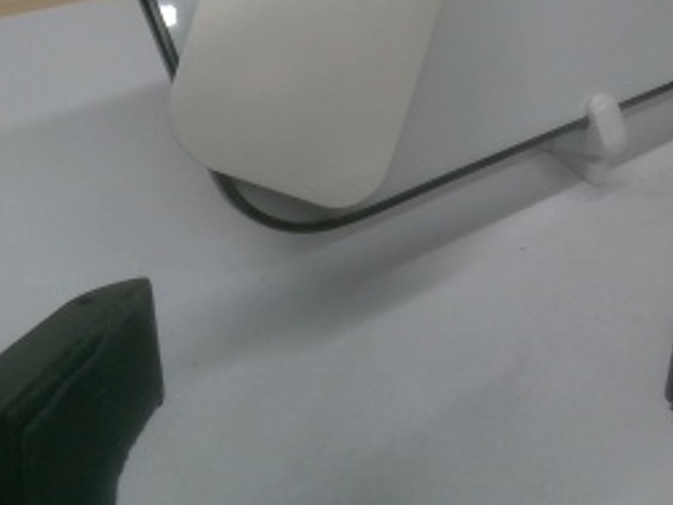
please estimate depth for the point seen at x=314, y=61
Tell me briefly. Looks like 150 mm.
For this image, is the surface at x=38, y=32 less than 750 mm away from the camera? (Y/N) Y
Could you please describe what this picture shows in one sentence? A smooth, pale grey object with rounded corners overlaps a dark-edged panel with a small white clip-like piece at its edge, above a whitish surface, with a dark gripper finger at the lower left.
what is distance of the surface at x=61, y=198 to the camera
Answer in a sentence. It's about 238 mm away.
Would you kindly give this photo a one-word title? Workspace
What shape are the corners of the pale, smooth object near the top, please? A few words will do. Rounded
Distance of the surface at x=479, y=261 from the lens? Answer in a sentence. The surface at x=479, y=261 sits about 205 mm away.
